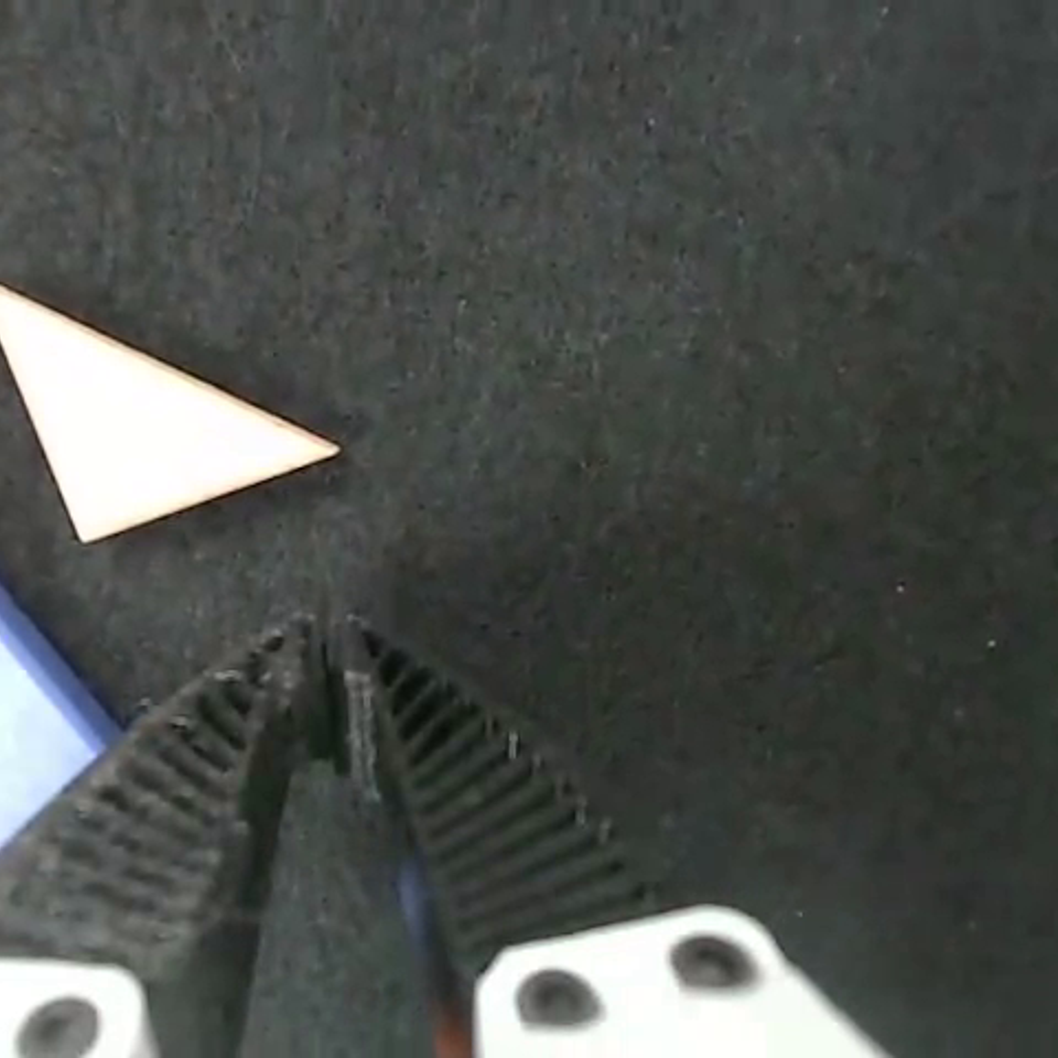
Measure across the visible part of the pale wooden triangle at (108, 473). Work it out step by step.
True span: about 2.6 cm
Edge pixels: (77, 539), (161, 362)
Apparent span = sqrt((161 - 77)^2 + (539 - 362)^2) = 196 px
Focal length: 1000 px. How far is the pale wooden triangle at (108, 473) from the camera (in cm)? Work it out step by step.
Distance = focal length * true span / apparent span = 1000 * 2.6 / 196 = 13.3 cm
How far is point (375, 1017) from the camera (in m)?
0.142
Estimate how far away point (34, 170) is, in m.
0.134
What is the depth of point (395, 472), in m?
0.136
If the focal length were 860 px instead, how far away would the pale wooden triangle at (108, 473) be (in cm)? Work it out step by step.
Distance = focal length * true span / apparent span = 860 * 2.6 / 196 = 11.4 cm
